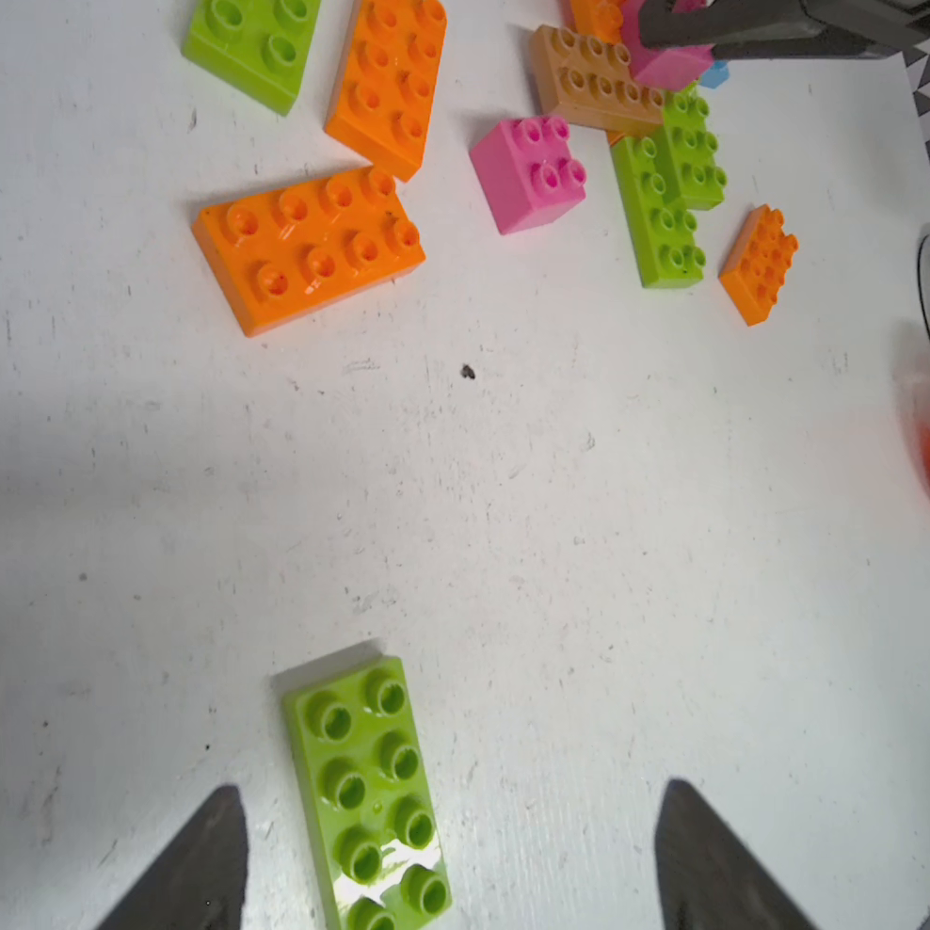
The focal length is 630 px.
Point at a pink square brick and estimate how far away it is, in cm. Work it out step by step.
Pixel: (533, 179)
Edges: (483, 189), (569, 154)
Size in the image = √((569 - 483)² + (189 - 154)²) = 93 px
Real size ≈ 3.6 cm
Depth = focal length · real size / size in the image = 630 · 3.6 / 93 = 24.4 cm
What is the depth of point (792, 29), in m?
0.21
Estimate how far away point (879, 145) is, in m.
0.49
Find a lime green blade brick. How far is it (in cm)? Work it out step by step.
Pixel: (382, 877)
Edges: (308, 823), (430, 798)
Size in the image = √((430 - 308)² + (823 - 798)²) = 125 px
Real size ≈ 3.4 cm
Depth = focal length · real size / size in the image = 630 · 3.4 / 125 = 17.1 cm
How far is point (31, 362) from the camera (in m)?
0.14
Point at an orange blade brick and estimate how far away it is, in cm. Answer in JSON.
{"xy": [307, 242], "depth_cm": 18.3}
